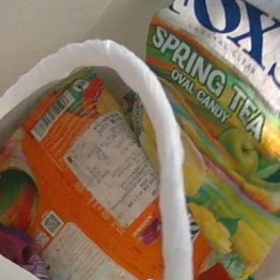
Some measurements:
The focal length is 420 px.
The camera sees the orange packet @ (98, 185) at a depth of two hundred forty-six millimetres.
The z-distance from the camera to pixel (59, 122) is two hundred sixty-five millimetres.
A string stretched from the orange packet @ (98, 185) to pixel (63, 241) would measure forty millimetres.
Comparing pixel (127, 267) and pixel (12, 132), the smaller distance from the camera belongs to pixel (127, 267).
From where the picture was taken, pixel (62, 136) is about two hundred sixty-two millimetres away.
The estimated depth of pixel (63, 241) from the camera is two hundred fifty millimetres.
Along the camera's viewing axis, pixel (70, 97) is two hundred sixty-seven millimetres out.
